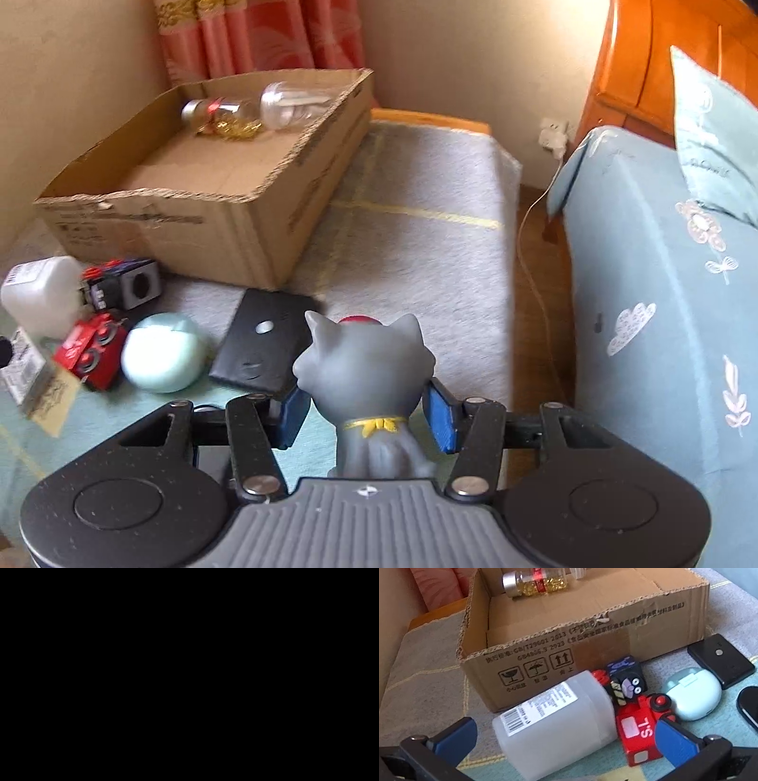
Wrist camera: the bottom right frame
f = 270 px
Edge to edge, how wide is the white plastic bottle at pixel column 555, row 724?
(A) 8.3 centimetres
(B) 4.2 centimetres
A
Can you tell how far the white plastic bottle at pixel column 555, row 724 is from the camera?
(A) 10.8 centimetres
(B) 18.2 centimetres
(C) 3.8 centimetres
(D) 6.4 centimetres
B
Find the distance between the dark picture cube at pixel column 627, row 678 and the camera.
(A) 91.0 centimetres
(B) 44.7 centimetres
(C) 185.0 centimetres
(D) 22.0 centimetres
D
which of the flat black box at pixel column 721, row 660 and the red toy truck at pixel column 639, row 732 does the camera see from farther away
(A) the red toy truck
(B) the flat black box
B
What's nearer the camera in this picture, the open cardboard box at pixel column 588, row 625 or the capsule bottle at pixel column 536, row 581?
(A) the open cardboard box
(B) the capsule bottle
A
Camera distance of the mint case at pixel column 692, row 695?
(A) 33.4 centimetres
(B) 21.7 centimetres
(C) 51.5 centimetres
B
